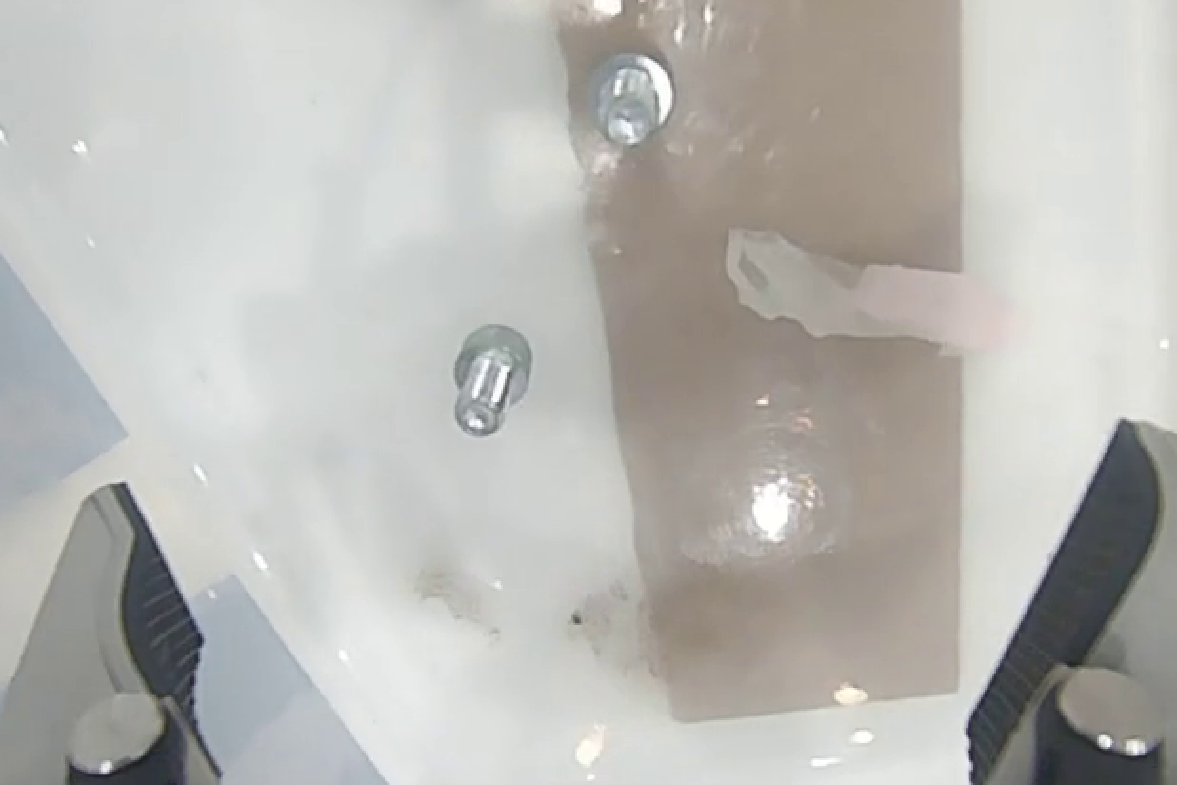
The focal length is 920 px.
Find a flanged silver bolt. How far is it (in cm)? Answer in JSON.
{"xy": [494, 368], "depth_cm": 15.4}
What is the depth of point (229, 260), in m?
0.151
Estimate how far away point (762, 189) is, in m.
0.145
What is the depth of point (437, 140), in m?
0.141
